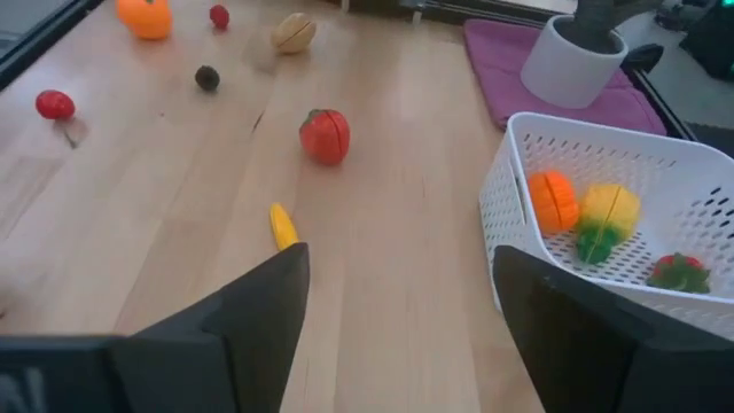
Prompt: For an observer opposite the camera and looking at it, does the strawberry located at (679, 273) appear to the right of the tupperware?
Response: no

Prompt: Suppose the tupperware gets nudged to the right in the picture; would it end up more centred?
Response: no

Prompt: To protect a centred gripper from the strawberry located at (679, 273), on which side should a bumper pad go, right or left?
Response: right

